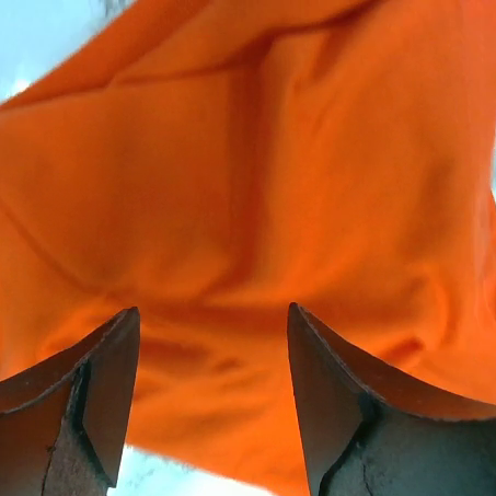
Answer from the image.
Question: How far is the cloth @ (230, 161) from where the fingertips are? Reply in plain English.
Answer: The gap between the jaw tips and the cloth is about 2.3 inches.

